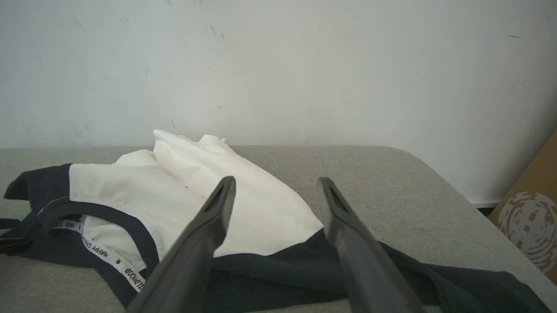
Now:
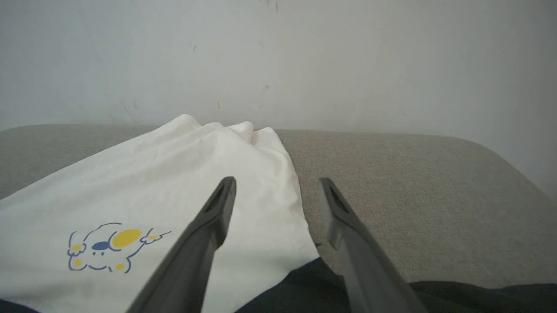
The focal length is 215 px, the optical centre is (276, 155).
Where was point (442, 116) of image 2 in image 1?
[375, 129]
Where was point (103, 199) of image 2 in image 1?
hidden
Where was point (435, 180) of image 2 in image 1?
[359, 183]
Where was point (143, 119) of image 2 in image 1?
[95, 140]
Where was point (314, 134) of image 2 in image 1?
[262, 149]
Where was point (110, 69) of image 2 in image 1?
[60, 91]
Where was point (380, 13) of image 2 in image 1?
[313, 44]
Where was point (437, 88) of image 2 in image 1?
[367, 105]
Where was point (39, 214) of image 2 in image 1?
out of view
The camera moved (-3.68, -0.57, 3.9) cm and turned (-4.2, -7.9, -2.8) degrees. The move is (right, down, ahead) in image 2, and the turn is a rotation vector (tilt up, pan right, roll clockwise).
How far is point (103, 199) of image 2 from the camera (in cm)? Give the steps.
Same point in image 1: hidden, so can't triangulate
Depth by eye: about 24.5 cm
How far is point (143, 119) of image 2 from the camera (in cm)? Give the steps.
Same point in image 1: (95, 140)
Lens distortion: small
Without the rotation = (95, 140) rotated by (4.2, 7.9, 2.8) degrees = (141, 119)
Parallax in x = 141 - 143 = -2 px, too small to triangulate
Depth by eye: about 58.9 cm
